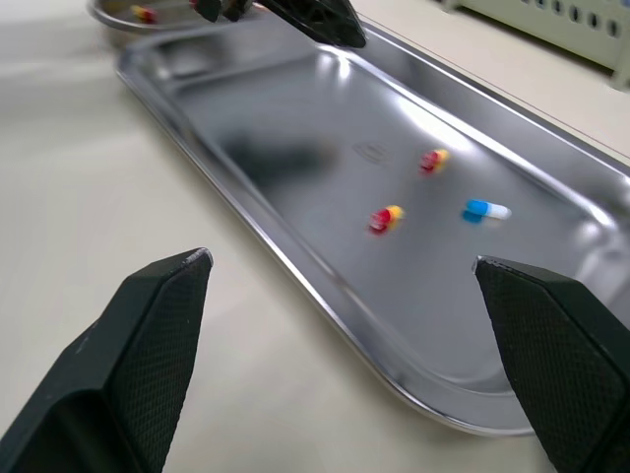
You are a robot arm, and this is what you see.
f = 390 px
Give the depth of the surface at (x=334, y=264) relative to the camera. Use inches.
7.0 inches or so.
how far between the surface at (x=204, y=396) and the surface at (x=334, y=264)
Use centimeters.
I get 7.8 centimeters.
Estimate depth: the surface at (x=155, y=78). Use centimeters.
Approximately 25.3 centimeters.
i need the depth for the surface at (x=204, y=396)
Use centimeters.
Estimated at 13.1 centimeters.
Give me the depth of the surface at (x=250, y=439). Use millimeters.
124 millimeters from the camera.
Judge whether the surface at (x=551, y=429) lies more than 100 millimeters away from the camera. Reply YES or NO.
NO.
